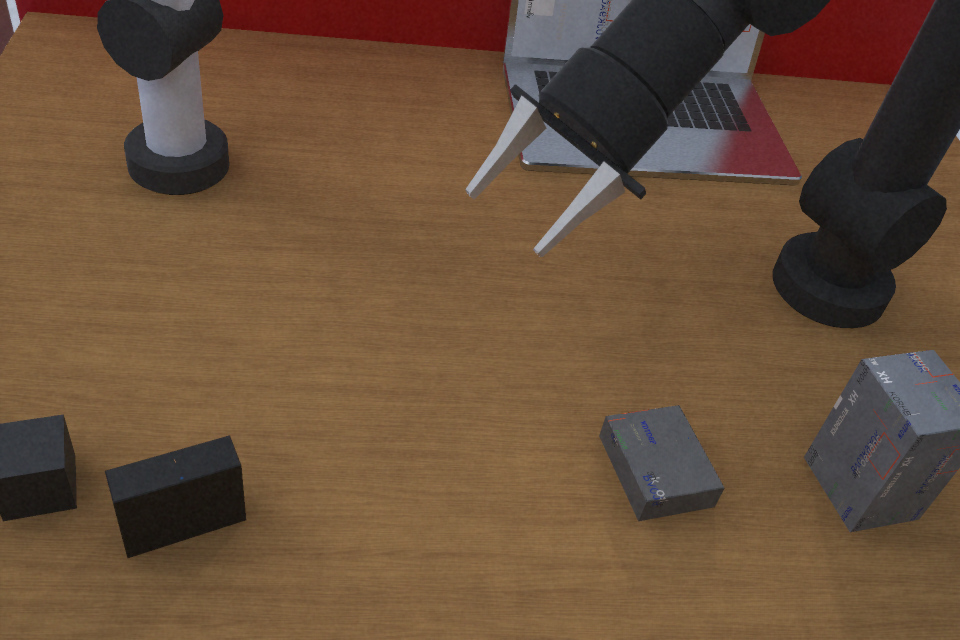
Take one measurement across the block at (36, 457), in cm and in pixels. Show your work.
True span ~ 7.0 cm
Edge pixels: (36, 418), (38, 514)
Span in pixels = sqrt((38 - 36)**2 + (514 - 418)**2) = 96 px
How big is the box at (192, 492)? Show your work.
True span ~ 8.6 cm
Edge pixels: (116, 514), (242, 478)
Span in pixels = sqrt((242 - 116)**2 + (514 - 478)**2) = 131 px
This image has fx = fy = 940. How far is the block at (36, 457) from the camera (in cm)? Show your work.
Distance = focal length * true span / span in pixels = 940 * 7.0 / 96 = 68.5 cm
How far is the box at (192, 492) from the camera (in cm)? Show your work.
Distance = focal length * true span / span in pixels = 940 * 8.6 / 131 = 61.7 cm
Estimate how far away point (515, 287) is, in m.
0.94
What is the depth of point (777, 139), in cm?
117.4
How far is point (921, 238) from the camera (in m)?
0.91
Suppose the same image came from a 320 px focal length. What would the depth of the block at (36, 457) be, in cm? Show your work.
Distance = focal length * true span / span in pixels = 320 * 7.0 / 96 = 23.3 cm
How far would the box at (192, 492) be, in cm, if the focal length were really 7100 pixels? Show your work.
Distance = focal length * true span / span in pixels = 7100 * 8.6 / 131 = 466.1 cm
